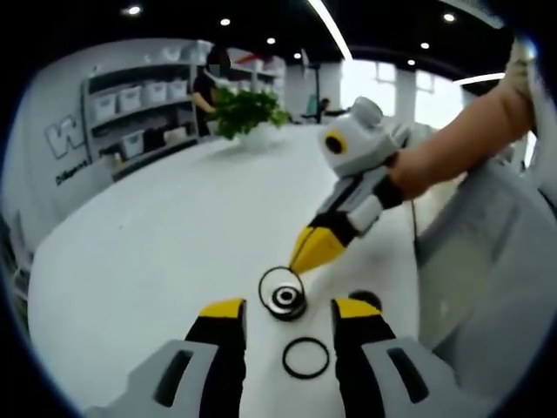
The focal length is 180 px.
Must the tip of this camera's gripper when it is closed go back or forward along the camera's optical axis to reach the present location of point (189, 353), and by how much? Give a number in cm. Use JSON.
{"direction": "back", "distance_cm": 6.4}

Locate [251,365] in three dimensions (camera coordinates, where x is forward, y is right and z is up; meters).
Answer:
(0.131, -0.031, -0.145)

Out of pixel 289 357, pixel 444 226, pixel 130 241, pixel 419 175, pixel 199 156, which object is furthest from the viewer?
pixel 199 156

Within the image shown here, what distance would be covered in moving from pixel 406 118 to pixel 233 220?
5127 millimetres

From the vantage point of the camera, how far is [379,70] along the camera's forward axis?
10.428 feet

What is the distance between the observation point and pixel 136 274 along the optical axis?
216 millimetres

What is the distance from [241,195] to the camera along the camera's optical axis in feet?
1.383

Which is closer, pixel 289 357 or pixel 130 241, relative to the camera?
pixel 289 357

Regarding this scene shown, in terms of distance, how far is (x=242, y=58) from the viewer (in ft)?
8.746

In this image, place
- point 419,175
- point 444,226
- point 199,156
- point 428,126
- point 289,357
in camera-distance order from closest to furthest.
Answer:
point 289,357 → point 419,175 → point 444,226 → point 199,156 → point 428,126

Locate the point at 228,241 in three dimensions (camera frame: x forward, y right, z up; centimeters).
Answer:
(28.6, -9.1, -4.4)

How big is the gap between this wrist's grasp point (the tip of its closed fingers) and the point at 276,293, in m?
0.074

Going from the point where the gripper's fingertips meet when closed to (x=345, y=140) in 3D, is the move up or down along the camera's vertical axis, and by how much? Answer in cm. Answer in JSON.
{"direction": "up", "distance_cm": 13.4}

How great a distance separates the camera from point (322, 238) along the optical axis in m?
0.152

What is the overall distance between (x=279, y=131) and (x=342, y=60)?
4337 millimetres

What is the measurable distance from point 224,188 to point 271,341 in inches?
15.28

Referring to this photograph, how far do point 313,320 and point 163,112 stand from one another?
2859mm

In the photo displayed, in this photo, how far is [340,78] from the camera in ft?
12.166

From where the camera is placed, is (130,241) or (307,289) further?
(130,241)

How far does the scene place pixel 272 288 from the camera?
212mm

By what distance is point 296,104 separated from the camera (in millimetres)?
4178

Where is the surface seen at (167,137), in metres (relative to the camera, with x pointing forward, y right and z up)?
(1.818, -1.455, 0.954)

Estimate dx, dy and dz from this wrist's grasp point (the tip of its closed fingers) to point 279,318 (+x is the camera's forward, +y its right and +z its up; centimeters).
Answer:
(5.5, -0.9, -4.9)

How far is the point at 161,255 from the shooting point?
0.837 feet

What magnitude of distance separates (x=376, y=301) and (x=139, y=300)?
30.1cm

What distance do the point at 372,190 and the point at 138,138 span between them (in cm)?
236.0

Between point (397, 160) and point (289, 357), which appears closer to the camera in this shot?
point (289, 357)
